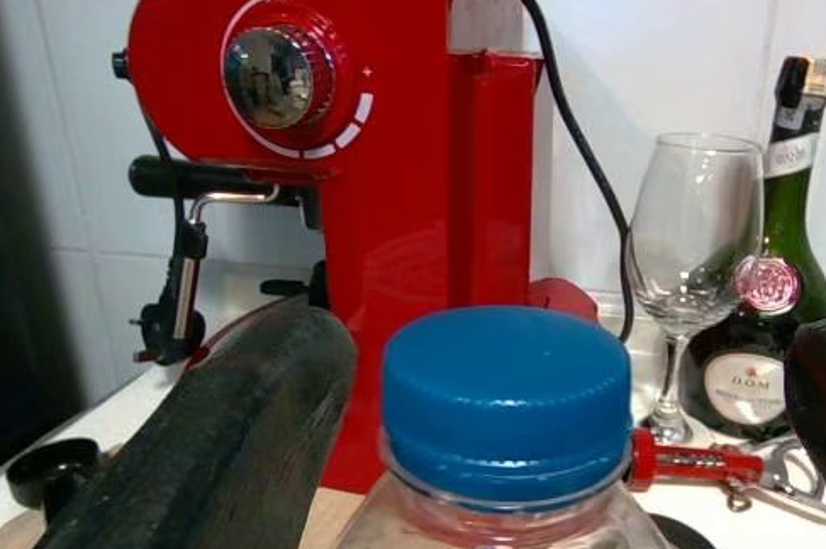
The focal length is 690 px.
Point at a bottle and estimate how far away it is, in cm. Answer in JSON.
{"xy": [733, 373], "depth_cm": 41.0}
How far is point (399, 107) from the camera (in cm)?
31.2
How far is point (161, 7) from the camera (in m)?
0.32
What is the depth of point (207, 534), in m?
0.06
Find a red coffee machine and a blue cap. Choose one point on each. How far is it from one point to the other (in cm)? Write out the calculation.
Red coffee machine: pixel (360, 94), depth ≈ 31.3 cm
Blue cap: pixel (506, 399), depth ≈ 8.2 cm
Gap across the image ≈ 12.0 cm
Depth gap = 31.3 - 8.2 = 23.1 cm
Straight-line distance = sqrt(gap across the image^2 + depth gap^2) = sqrt(12.0^2 + 23.1^2) = 26.0 cm
